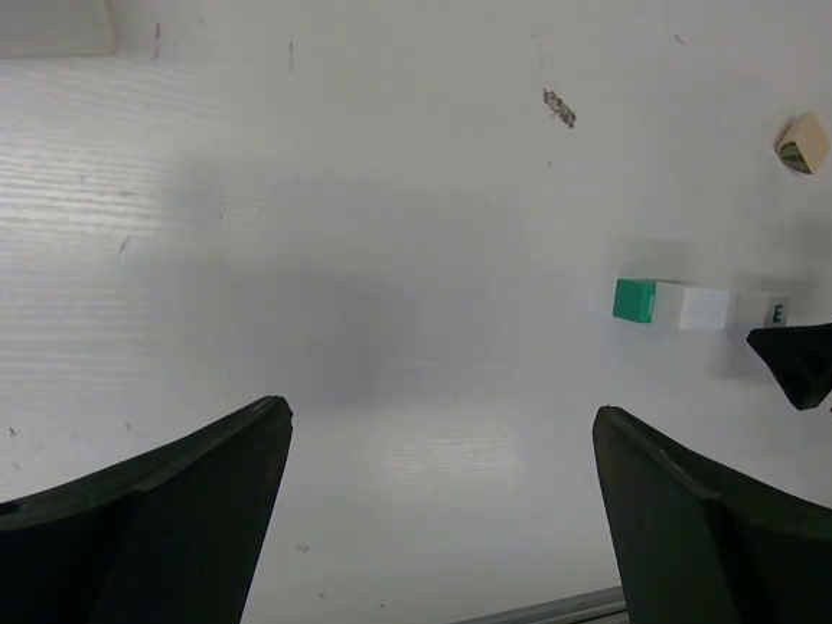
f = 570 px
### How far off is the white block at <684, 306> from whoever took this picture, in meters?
0.387 m

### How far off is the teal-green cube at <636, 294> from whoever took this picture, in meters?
0.415 m

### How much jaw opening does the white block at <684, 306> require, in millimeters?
29 mm

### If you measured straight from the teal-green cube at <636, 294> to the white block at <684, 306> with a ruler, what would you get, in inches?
1.5 in

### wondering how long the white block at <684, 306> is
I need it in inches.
2.2 in

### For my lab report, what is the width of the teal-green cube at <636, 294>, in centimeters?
3.0 cm

